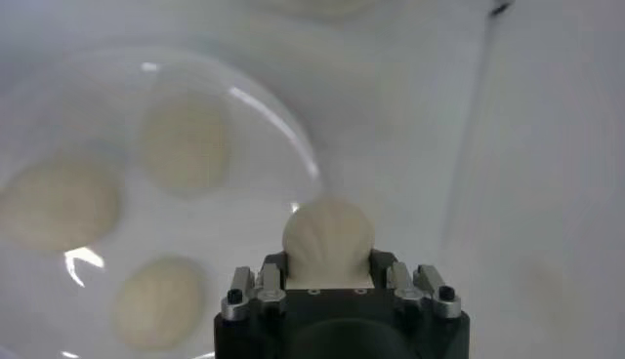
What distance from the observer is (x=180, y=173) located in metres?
0.32

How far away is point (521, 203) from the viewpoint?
1.448 feet

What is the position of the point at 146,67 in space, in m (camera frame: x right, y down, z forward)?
(-0.151, -0.106, 0.287)

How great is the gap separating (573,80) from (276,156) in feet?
1.49

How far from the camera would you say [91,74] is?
272mm

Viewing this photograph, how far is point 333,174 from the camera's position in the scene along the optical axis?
381 millimetres

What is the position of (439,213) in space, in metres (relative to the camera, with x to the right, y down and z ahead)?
(0.172, 0.038, 0.443)

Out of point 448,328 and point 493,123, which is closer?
point 448,328

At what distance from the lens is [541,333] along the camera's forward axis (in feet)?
1.47

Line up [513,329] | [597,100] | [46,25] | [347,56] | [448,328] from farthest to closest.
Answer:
[597,100] → [513,329] → [347,56] → [46,25] → [448,328]

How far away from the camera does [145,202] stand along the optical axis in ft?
1.00

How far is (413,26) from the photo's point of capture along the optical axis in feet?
1.34

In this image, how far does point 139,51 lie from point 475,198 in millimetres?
422

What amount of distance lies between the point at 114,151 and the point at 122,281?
0.12 metres

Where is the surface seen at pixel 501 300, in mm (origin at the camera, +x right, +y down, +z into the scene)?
(251, 155, 429)

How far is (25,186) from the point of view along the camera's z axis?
26.8 centimetres

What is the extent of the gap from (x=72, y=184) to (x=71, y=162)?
20 millimetres

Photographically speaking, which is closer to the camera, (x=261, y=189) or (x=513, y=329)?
(x=261, y=189)

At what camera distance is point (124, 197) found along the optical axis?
299mm

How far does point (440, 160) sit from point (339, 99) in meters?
0.17

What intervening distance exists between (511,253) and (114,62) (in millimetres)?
509

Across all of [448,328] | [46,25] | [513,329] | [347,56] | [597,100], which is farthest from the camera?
[597,100]

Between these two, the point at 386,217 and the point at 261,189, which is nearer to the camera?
the point at 261,189
